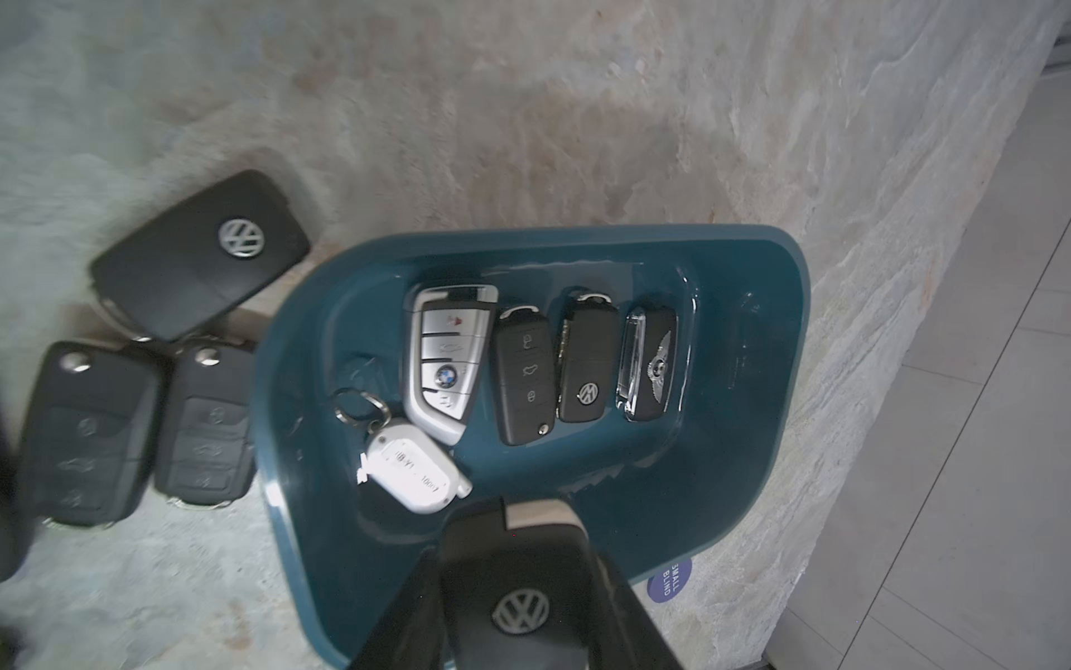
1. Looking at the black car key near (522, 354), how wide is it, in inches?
It's about 1.2 in across.
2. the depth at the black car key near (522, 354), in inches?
It's 7.1 in away.
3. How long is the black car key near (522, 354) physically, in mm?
I'd put the black car key near (522, 354) at 66 mm.
